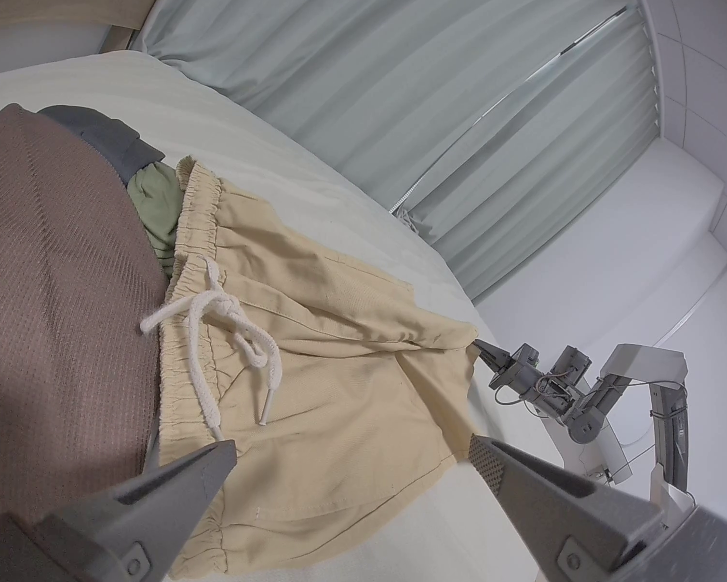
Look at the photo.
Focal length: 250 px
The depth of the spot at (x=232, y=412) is 115 millimetres.
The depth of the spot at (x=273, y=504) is 110 millimetres.
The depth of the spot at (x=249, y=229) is 173 millimetres.
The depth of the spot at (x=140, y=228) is 139 millimetres.
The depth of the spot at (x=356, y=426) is 208 millimetres.
